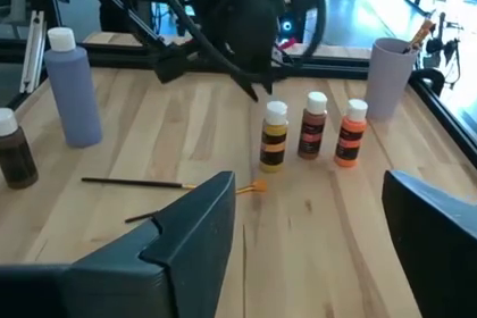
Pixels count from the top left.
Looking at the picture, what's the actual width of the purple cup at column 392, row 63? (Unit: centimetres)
6.5 centimetres

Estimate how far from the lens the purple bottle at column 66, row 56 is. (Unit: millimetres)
456 millimetres

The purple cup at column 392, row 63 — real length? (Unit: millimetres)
145 millimetres

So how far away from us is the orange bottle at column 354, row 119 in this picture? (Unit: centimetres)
50.4 centimetres

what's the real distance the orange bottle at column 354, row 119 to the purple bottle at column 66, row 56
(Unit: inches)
14.9 inches

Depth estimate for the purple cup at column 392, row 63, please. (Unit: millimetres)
605 millimetres

